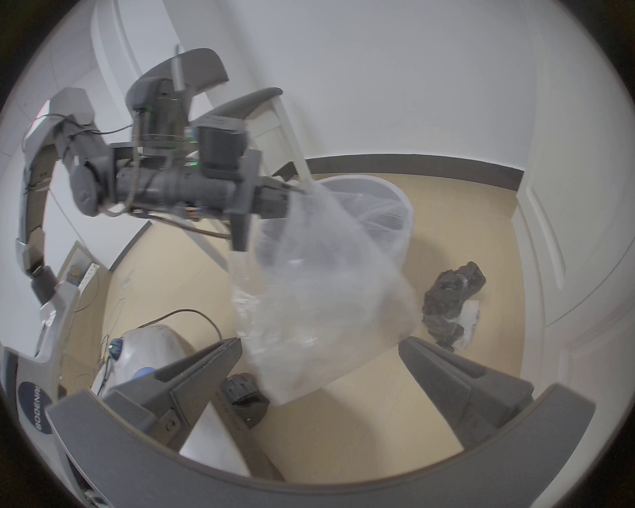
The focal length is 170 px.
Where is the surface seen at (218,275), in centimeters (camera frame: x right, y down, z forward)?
(-39.9, 8.2, 61.3)

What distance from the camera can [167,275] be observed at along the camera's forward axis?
29.82 inches

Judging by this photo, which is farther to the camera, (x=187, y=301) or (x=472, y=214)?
(x=187, y=301)

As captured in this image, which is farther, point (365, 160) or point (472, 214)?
point (365, 160)

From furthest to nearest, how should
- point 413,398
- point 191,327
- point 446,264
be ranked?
1. point 191,327
2. point 446,264
3. point 413,398

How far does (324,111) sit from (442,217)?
64.7 cm

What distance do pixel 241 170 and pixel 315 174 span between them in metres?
0.881

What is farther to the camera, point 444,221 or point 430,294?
point 444,221

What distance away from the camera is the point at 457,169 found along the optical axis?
1.682ft

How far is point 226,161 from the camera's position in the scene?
0.115 meters

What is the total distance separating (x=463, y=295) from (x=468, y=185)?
0.605 m

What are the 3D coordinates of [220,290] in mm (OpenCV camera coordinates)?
(-354, 131, 554)

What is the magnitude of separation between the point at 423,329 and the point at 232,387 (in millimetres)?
376

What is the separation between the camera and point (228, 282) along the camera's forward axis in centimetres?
57.0

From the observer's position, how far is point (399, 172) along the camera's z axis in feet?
2.219

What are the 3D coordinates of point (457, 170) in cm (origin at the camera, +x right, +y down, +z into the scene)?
(55.1, -33.1, 51.5)

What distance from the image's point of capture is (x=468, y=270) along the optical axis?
7.38 inches

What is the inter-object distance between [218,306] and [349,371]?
461 mm

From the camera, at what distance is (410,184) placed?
0.613 meters

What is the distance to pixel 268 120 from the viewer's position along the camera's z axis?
0.328 m

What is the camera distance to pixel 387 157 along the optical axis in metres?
0.652

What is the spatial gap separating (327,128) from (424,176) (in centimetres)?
48.4

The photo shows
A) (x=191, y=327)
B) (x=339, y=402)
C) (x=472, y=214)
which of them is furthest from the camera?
(x=191, y=327)
